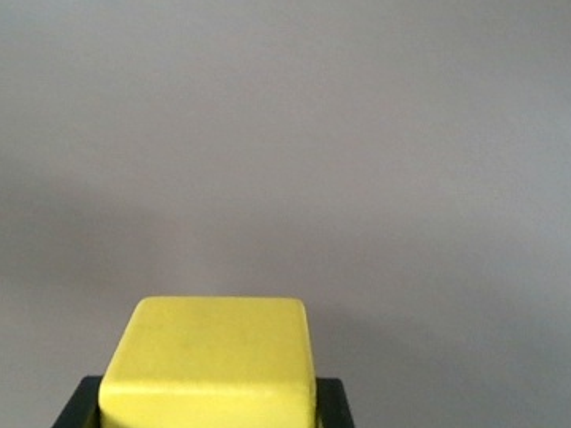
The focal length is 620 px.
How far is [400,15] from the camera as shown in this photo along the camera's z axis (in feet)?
0.87

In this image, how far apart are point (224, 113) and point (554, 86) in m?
0.15

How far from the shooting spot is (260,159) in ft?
0.92

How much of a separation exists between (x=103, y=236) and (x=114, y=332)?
48mm

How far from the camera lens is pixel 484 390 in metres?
0.30

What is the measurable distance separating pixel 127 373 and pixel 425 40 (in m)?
0.20

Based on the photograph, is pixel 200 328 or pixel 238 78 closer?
pixel 200 328

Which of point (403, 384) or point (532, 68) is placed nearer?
point (532, 68)

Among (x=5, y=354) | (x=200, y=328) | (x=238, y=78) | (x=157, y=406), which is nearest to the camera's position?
(x=157, y=406)

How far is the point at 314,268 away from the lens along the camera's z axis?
290 millimetres

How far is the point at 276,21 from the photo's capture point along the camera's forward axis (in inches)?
10.50

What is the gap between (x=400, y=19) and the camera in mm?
267

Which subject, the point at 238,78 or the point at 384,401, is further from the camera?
the point at 384,401

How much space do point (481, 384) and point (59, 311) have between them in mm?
207

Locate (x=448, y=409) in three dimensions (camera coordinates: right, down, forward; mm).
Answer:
(78, 95, 305)

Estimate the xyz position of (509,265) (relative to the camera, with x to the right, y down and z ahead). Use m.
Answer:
(0.104, 0.024, 0.290)

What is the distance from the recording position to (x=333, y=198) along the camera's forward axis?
283 millimetres

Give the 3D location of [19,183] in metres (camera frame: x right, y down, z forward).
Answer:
(-0.125, -0.015, 0.281)

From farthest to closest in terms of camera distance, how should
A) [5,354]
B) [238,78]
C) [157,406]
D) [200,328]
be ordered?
1. [5,354]
2. [238,78]
3. [200,328]
4. [157,406]

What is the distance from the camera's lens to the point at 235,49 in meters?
0.27

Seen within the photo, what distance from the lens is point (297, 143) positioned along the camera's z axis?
0.912 ft

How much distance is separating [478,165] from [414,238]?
4.4 centimetres
